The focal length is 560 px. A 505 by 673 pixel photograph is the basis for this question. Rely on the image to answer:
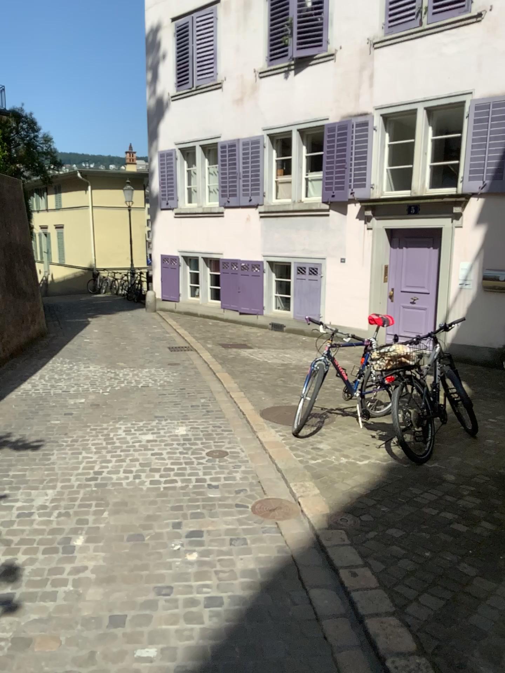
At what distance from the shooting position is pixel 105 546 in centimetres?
289

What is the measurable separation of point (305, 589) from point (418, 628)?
535 millimetres

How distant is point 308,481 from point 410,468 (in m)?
0.82

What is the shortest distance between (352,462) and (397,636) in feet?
6.38

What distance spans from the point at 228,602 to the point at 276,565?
38cm

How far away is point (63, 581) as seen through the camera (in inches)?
102

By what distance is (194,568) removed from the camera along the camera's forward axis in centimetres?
273

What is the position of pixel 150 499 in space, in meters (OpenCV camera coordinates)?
(-0.65, 1.03, 3.48)

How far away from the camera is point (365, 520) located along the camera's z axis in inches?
127

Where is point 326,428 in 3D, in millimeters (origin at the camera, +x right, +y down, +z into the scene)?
(647, 838, 4961)

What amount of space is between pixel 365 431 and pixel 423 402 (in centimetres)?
66

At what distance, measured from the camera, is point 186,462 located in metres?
4.12

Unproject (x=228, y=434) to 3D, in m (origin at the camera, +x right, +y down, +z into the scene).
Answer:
(-0.21, 0.85, 4.79)

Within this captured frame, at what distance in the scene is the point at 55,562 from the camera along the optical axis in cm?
273

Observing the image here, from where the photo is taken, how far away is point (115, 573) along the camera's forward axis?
2.66 metres

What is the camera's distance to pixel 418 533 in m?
3.07

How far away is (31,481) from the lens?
3.75 metres
